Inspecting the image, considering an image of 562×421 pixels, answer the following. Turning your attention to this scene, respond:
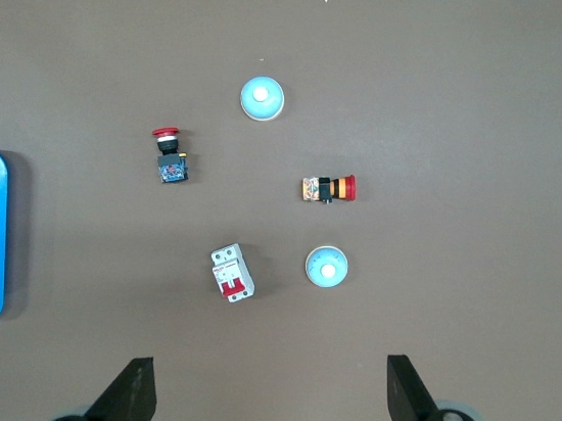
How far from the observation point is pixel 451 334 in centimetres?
60.5

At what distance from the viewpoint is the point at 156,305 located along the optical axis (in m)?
0.622

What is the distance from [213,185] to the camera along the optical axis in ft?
1.990

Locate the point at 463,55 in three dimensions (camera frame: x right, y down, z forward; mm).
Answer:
(270, -230, 577)

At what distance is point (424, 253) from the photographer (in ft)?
1.964

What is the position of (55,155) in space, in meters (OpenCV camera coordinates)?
(-0.343, -0.083, 0.614)

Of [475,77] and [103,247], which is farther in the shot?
[103,247]

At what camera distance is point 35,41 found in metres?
0.604

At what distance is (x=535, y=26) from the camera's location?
569 millimetres

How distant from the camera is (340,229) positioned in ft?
1.976

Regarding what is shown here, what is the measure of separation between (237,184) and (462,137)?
346 millimetres

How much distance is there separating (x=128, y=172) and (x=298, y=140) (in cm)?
26.4

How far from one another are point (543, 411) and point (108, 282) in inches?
28.37

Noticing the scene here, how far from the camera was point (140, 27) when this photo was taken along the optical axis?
0.596m

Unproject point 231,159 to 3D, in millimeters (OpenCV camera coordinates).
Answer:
(-74, -76, 603)

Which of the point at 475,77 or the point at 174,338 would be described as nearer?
the point at 475,77

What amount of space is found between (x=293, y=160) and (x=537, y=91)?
38.0cm

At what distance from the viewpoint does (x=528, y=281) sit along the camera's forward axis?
1.949 ft

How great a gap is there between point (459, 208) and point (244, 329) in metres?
0.380

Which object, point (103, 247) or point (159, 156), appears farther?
point (103, 247)

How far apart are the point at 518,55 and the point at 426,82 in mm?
142
